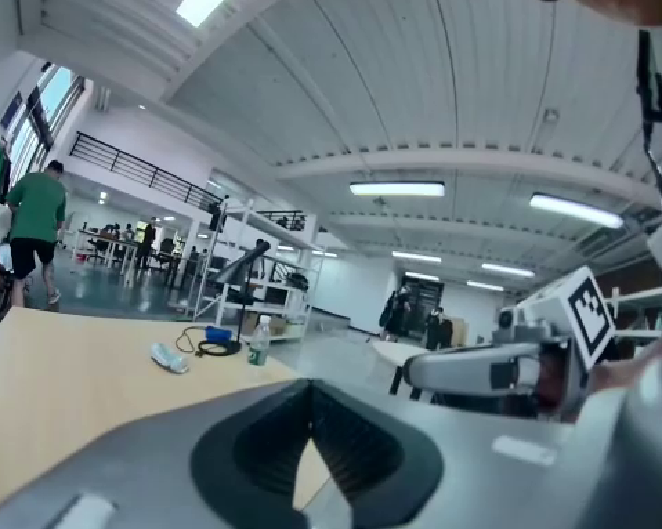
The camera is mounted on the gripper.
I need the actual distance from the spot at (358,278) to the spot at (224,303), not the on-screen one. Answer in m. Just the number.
4.1
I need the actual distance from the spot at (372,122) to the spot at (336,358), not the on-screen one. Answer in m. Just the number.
3.4
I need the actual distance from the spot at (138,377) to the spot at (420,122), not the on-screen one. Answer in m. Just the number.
2.6
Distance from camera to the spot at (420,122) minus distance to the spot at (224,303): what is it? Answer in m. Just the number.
-0.4
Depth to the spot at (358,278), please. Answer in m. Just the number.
5.8
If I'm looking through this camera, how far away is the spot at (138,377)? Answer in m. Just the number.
0.4
